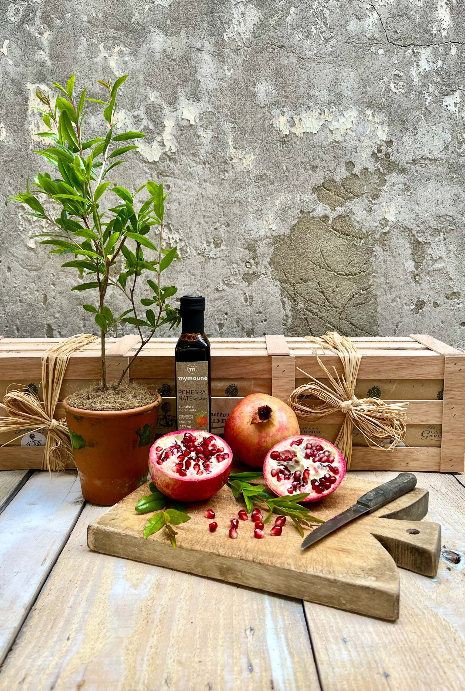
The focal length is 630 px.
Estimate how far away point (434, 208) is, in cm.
102.1
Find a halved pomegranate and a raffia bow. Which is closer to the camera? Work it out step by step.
Halved pomegranate: at (190, 464), depth ≈ 71.4 cm
Raffia bow: at (345, 401), depth ≈ 84.8 cm
Comparison: 71.4 < 84.8
Closer to the camera: halved pomegranate
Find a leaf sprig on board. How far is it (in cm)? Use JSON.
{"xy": [271, 500], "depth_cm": 69.8}
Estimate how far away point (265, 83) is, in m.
0.999
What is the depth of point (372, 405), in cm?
83.9
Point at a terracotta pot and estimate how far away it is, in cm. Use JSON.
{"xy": [111, 450], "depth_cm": 74.6}
